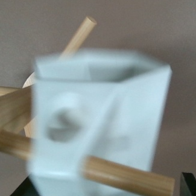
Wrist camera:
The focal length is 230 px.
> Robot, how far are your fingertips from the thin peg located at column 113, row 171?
0.080 meters
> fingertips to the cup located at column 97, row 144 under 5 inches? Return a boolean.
true
